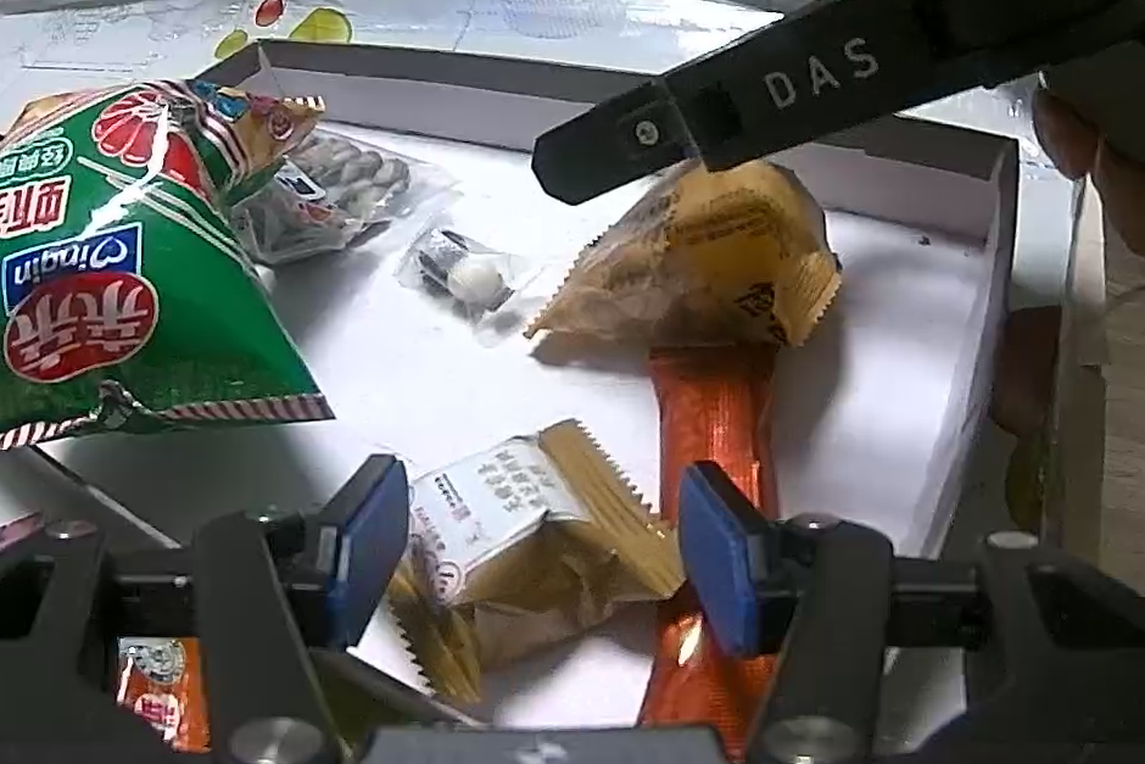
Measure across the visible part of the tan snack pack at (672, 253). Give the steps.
Physical size ~ 6.4 cm
Endpoints: (580, 253), (831, 253)
Size in the image = 831 - 580 = 251 px
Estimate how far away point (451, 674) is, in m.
0.154
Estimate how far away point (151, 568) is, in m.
0.093
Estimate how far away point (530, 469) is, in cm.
17.6
